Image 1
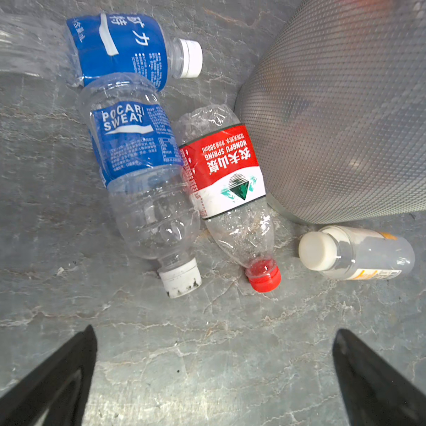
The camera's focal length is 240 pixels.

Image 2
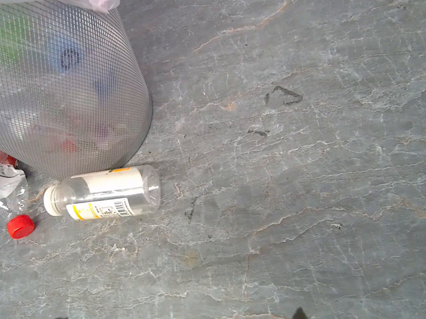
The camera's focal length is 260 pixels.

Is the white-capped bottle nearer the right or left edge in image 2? Left
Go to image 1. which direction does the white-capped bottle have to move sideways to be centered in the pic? Left
